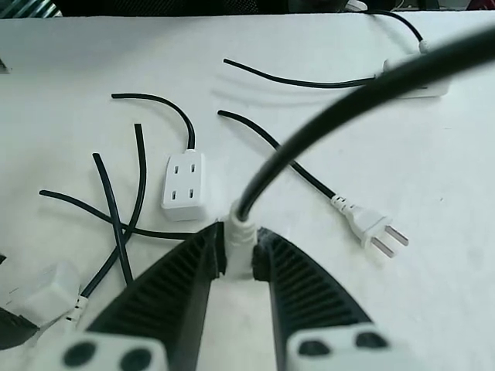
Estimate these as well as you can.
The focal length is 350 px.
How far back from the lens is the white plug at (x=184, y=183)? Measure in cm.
23.6 centimetres
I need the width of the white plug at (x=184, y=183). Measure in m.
0.028 metres
